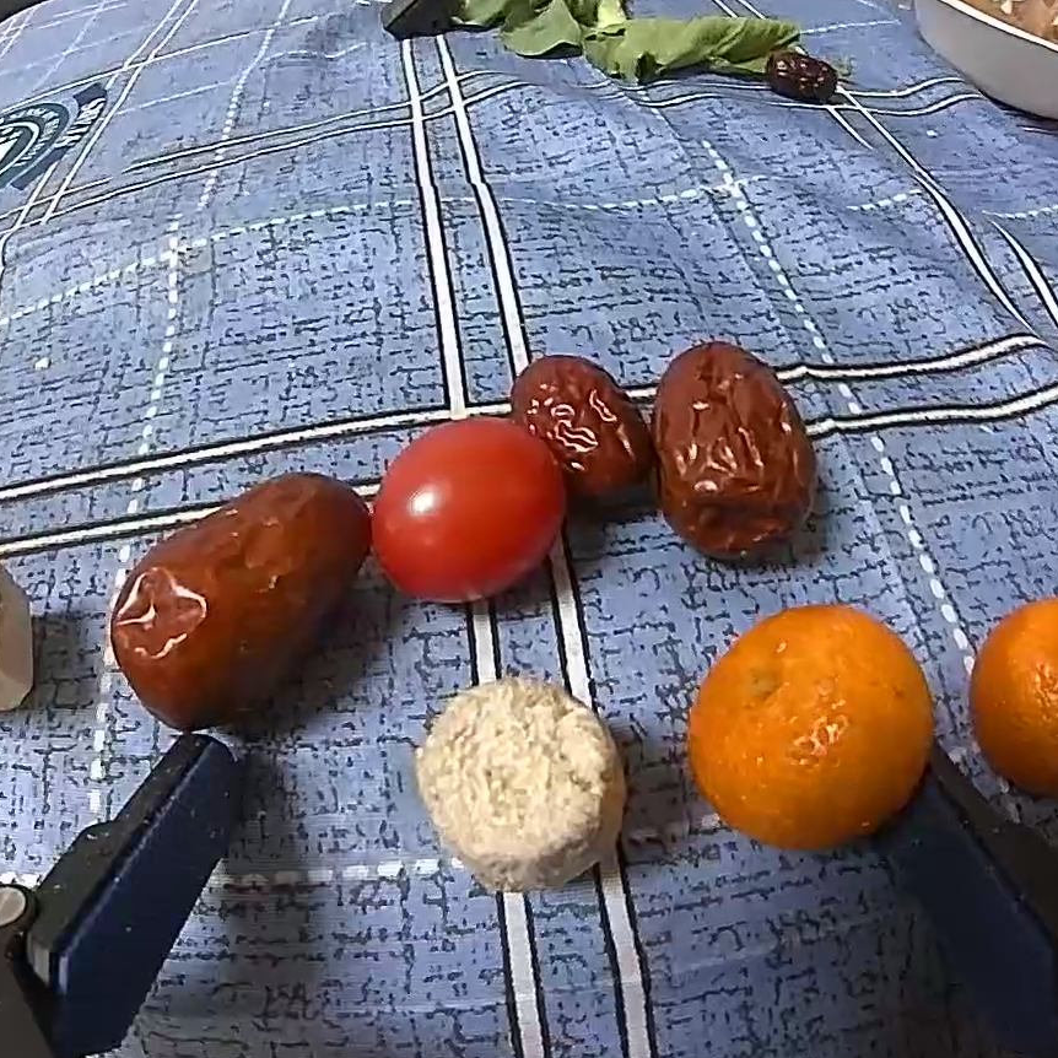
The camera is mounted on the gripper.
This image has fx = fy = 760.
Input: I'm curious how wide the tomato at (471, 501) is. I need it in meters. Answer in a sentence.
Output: From the image, the width of the tomato at (471, 501) is estimated at 0.030 m.
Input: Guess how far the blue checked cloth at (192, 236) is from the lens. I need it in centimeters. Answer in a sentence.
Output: The blue checked cloth at (192, 236) is at a depth of 18.2 cm.
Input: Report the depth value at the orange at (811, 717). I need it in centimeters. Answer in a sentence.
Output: From the viewpoint of this photo, the orange at (811, 717) is 9.0 cm away.
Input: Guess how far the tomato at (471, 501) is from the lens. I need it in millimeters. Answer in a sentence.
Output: The distance from the camera to the tomato at (471, 501) is 113 mm.
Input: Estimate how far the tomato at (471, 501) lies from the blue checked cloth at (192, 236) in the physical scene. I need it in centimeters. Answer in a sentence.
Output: The direct distance between the blue checked cloth at (192, 236) and the tomato at (471, 501) works out to 13.7 cm.
